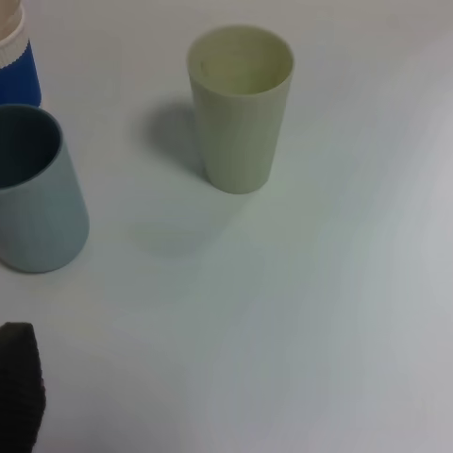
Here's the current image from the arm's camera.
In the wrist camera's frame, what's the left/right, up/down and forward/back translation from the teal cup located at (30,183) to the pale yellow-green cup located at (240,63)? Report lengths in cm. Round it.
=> Right 11 centimeters, up 9 centimeters and forward 9 centimeters
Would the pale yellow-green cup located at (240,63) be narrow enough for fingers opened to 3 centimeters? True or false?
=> False
